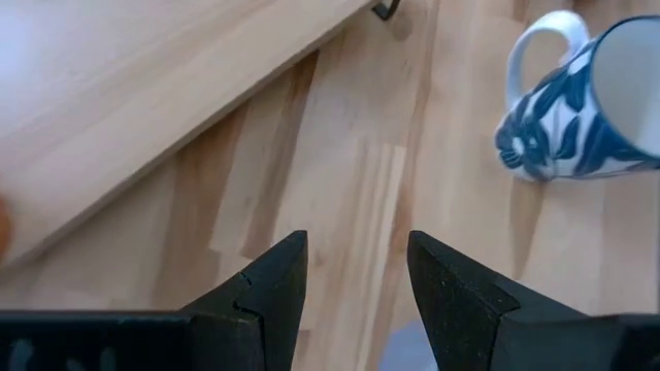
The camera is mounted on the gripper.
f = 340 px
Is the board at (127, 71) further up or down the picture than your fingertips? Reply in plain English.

In the picture, the board at (127, 71) appears further up.

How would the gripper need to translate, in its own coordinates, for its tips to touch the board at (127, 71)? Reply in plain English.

Approximately 14.5 cm to the left, 5.3 cm up and 13.3 cm forward.

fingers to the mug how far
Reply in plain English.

It measures 16.0 cm.

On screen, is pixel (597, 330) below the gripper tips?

Yes.

